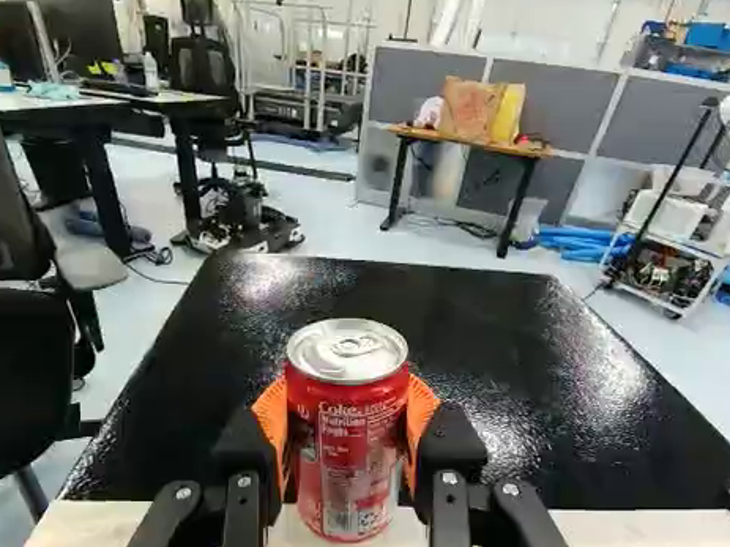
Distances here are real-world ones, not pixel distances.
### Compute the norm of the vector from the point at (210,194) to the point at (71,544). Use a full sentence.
The point at (71,544) lies at a distance from the point at (210,194) of about 112.8 in.

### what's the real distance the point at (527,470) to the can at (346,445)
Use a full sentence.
Taking depth into account, the point at (527,470) and the can at (346,445) are 6.3 in apart.

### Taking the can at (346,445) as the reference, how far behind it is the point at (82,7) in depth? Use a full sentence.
Relative to the camera, the point at (82,7) is deeper than the can at (346,445) by 63.8 in.

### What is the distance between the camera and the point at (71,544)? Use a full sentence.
Relative to the camera, the point at (71,544) sits at a depth of 6.3 in.

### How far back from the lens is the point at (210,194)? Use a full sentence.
In this image, the depth of the point at (210,194) is roughly 108.8 in.

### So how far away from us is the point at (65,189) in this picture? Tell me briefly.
The scene depth at the point at (65,189) is 106.3 in.

